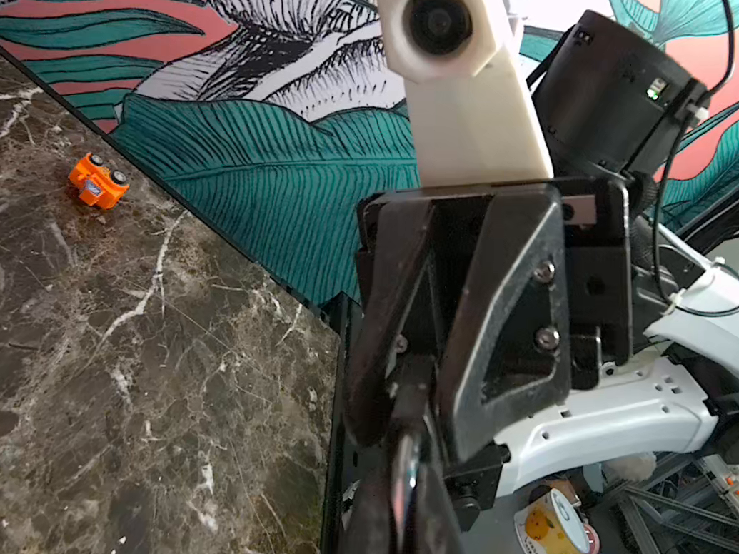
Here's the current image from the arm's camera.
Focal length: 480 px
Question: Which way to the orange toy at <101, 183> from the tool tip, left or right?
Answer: left

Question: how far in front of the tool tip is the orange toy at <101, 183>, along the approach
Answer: 13 inches

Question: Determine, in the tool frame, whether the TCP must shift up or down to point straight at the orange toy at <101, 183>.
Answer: down

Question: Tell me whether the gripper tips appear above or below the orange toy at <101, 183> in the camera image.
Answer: below

